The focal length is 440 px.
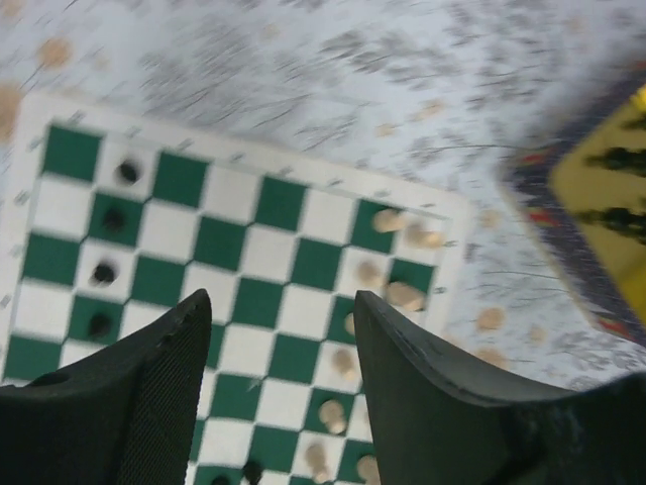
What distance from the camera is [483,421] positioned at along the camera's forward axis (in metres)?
0.053

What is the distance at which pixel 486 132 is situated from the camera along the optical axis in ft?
1.132

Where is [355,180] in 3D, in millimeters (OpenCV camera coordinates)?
(23, -46, 326)

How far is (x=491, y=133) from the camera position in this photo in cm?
34.6

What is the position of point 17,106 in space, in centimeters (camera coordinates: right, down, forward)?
(-20.4, -9.1, 27.4)

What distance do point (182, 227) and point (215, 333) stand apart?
0.081m

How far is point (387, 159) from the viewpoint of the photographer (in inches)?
13.01

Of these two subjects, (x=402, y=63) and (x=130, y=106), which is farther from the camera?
(x=402, y=63)

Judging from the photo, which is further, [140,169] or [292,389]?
[292,389]

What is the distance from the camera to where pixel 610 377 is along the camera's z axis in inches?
15.38

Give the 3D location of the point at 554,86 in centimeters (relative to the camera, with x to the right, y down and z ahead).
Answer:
(17.8, -12.1, 35.3)

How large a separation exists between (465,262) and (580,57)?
0.182m

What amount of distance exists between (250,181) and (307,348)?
13.1 centimetres

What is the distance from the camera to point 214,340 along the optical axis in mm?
314

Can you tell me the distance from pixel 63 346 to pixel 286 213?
18.5cm

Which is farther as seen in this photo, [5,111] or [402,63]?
[402,63]

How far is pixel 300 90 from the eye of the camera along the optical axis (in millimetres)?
312

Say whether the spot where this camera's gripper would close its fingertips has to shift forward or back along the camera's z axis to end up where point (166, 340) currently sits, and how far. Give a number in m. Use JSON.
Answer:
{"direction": "back", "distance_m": 0.054}

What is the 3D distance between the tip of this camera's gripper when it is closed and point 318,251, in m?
0.177

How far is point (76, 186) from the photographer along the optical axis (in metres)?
0.285

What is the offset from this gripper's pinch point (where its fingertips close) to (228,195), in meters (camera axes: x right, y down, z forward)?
(-0.054, -0.053, 0.159)

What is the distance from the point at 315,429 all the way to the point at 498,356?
0.524ft

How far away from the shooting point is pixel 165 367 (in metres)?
0.088

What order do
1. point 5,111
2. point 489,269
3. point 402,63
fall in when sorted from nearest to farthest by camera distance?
point 5,111 → point 402,63 → point 489,269

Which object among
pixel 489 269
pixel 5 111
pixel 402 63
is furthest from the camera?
pixel 489 269

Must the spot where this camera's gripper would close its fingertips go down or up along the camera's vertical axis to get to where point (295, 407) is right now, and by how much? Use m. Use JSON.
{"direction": "down", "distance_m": 0.107}

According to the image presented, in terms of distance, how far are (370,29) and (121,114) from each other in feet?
0.612
